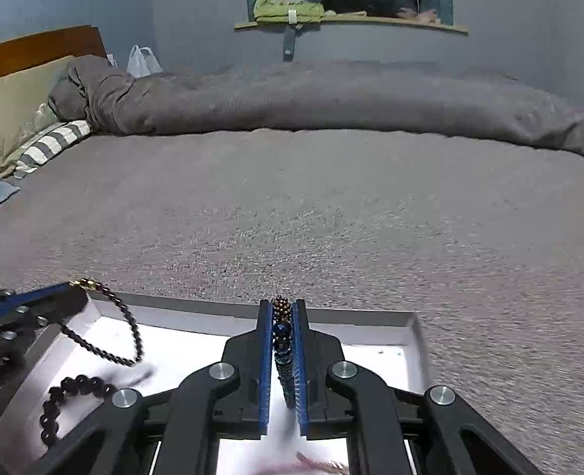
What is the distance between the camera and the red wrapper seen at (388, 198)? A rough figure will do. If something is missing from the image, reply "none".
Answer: none
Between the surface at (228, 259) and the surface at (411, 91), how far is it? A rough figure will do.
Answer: approx. 577 millimetres
